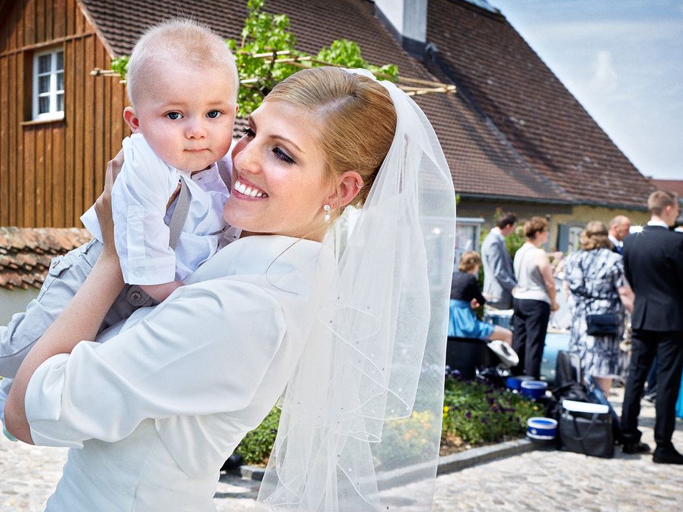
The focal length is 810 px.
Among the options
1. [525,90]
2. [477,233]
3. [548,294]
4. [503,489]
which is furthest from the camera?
[525,90]

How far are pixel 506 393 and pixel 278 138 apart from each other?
26.1 ft

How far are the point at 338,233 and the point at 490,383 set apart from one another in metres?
7.75

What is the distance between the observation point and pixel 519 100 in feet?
80.3

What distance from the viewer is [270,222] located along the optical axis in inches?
70.9

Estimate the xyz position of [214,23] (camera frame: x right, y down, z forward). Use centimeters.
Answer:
(-262, -477, 1663)

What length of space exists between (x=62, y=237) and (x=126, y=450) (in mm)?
10891

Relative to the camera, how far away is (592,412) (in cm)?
770

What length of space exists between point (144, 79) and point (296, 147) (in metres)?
0.44

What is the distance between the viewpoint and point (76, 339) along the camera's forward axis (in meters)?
1.64

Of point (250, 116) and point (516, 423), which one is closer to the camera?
point (250, 116)

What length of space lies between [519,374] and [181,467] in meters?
9.28

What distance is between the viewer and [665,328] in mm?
7325

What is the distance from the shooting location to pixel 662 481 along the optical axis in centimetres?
686

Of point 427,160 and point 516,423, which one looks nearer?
point 427,160

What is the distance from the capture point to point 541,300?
393 inches

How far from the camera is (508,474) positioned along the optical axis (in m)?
7.00

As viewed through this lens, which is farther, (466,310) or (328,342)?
(466,310)

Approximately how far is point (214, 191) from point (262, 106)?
0.89 feet

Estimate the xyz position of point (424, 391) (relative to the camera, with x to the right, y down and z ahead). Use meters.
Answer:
(0.23, 0.38, 2.24)

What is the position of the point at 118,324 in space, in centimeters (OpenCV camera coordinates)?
(-51, 16, 184)

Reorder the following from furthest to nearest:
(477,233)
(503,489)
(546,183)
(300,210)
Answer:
(546,183) → (477,233) → (503,489) → (300,210)

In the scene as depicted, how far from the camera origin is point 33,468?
20.9 feet
